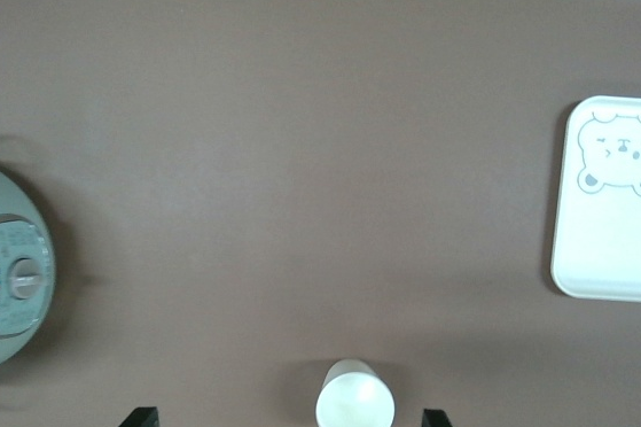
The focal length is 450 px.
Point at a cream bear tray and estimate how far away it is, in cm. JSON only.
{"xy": [618, 214], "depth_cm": 49.8}
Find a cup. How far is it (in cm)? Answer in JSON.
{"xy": [356, 408], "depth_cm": 43.3}
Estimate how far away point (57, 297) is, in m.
0.52
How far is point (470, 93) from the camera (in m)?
0.49
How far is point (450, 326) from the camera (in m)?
0.51
